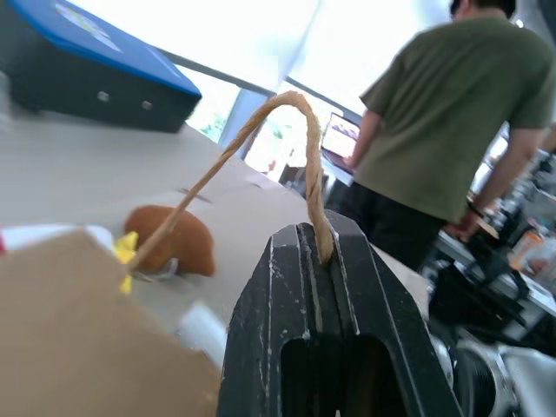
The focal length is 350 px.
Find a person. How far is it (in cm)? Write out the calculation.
Position in the image: (435, 113)
Edge pixels: (383, 74), (515, 177)
Apparent size = √((515 - 383)² + (177 - 74)²) = 167 px
Real size ≈ 53.7 cm
Depth = focal length × real size / apparent size = 350 × 53.7 / 167 = 112.5 cm
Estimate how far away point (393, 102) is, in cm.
116.5
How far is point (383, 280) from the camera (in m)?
0.066
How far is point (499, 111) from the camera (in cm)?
101.4
